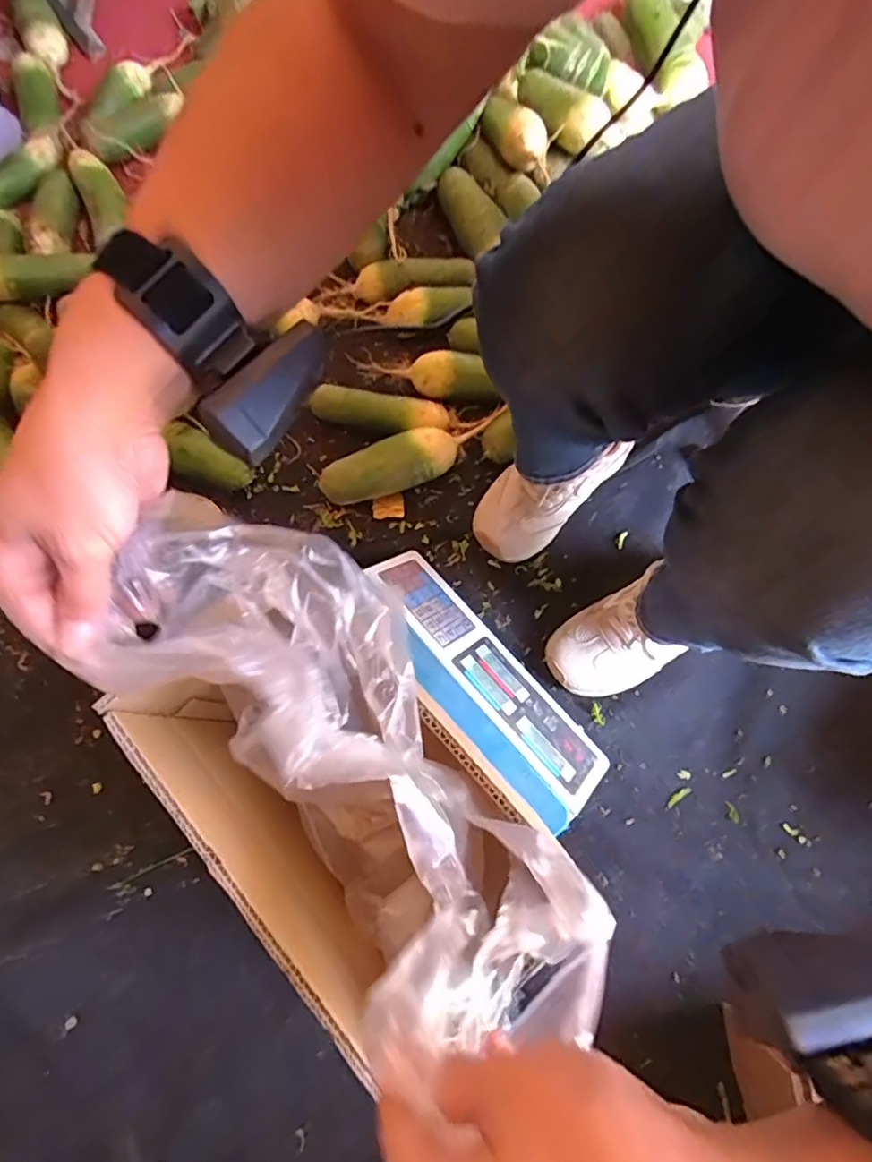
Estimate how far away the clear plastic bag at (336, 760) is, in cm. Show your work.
Edges: (165, 493), (590, 1044)
Physical size ≈ 32.6 cm
Size in pixels = sqrt((590 - 165)^2 + (1044 - 493)^2) = 696 px
Focal length ≈ 570 px
Depth = focal length * physical size / size in pixels = 570 * 32.6 / 696 = 26.7 cm
